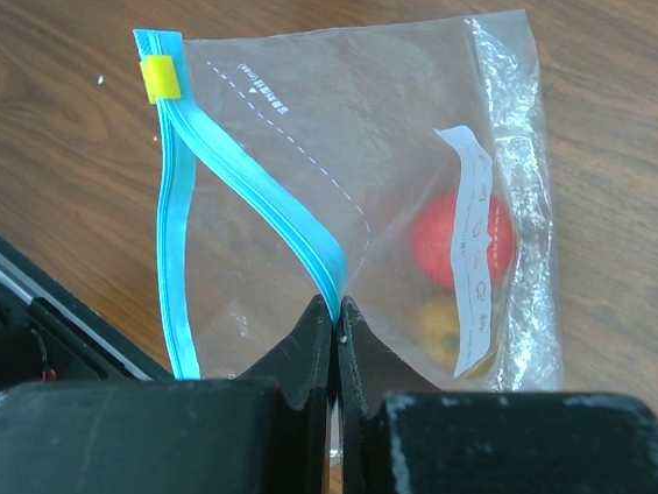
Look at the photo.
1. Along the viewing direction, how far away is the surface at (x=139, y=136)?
Approximately 42.9 centimeters.
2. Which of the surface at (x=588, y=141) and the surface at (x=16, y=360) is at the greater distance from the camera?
The surface at (x=16, y=360).
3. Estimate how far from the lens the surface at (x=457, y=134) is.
Approximately 32.2 centimeters.
